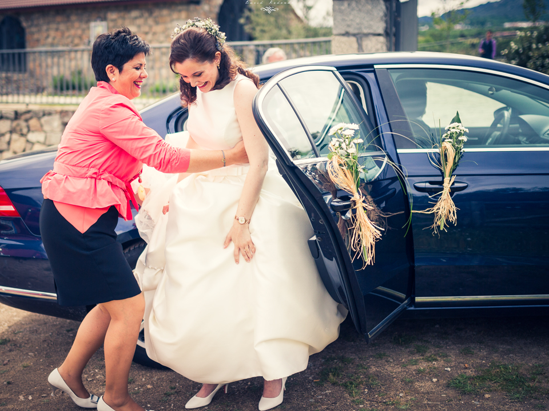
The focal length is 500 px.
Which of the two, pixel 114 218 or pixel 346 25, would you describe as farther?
pixel 346 25

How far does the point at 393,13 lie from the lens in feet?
22.2

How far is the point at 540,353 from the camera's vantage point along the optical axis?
2811mm

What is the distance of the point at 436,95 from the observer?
2.90 m

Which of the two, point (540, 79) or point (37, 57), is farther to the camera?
point (37, 57)

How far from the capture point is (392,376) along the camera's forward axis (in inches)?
105

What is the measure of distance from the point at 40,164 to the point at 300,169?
5.44 feet

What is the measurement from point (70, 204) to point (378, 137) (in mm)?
1599

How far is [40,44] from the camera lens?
19297 millimetres

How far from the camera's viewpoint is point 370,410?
2.38 metres

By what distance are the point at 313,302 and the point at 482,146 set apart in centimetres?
131

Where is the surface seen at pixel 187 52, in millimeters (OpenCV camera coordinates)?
(-388, -685, 2225)

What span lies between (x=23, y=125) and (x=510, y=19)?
103 ft

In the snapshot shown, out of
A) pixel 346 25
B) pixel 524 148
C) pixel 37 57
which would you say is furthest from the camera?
pixel 37 57

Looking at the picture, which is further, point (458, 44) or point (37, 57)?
point (458, 44)

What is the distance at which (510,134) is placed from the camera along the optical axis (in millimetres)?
2870

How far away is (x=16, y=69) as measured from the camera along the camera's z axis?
29.8ft

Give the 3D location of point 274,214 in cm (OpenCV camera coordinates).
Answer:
(0, 4, 228)

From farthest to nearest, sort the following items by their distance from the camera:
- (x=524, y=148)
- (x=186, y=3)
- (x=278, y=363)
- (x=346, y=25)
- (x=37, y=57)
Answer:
(x=186, y=3), (x=37, y=57), (x=346, y=25), (x=524, y=148), (x=278, y=363)

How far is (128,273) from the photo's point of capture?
87.7 inches

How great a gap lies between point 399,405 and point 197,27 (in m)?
2.04

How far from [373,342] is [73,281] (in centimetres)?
182

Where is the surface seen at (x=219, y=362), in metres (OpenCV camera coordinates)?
(-0.25, 0.72, 2.26)
